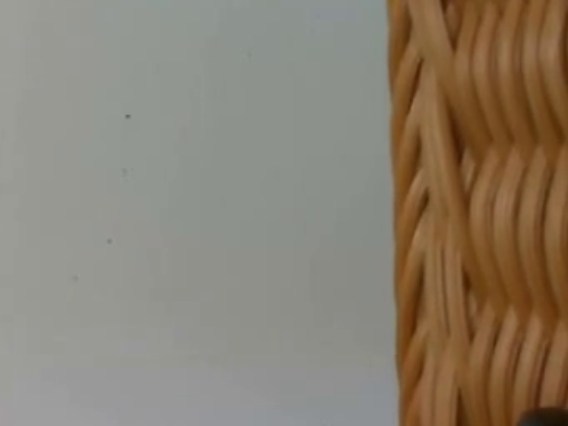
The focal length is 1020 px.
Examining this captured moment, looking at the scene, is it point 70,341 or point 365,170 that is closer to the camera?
point 70,341

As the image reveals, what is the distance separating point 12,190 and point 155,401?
0.068 m

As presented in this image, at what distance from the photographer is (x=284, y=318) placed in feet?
0.963

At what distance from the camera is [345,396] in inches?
11.90

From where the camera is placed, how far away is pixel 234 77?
29.1 cm

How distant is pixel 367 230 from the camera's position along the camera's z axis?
12.19 inches

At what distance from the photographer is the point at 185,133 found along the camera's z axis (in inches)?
11.12

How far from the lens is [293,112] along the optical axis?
0.983 feet

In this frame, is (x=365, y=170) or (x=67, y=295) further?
(x=365, y=170)

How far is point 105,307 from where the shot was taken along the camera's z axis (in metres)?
0.268

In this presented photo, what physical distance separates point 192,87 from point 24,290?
7.3cm

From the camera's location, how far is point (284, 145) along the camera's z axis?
11.69 inches

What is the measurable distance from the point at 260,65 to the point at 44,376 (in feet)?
0.349

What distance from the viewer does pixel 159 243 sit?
276 millimetres

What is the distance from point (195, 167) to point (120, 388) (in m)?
0.063

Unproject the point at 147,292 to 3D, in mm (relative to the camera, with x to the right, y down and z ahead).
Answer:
(-37, 21, 274)

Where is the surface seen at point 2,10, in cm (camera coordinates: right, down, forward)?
(-7.2, -5.2, 26.0)

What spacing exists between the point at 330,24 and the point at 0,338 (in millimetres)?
134

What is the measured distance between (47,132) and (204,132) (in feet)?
0.146

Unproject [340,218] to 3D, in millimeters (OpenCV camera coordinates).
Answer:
(17, 2, 305)
